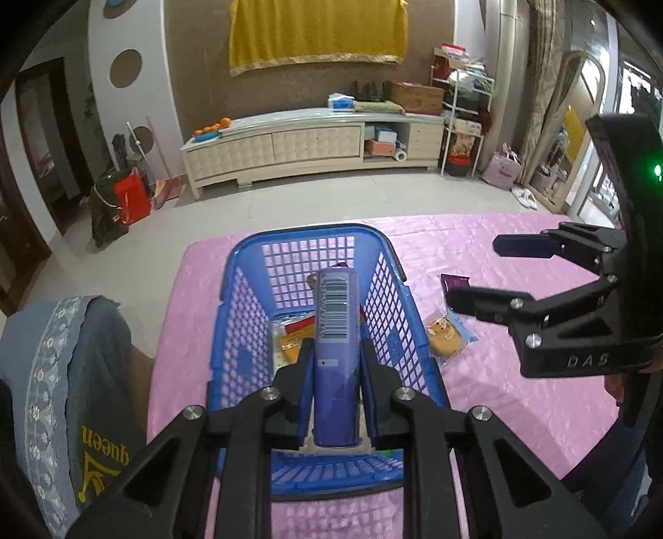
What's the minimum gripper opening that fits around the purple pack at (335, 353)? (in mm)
about 18 mm
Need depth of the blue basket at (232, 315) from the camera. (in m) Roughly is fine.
about 0.22 m
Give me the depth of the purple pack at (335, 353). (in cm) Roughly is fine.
about 10 cm
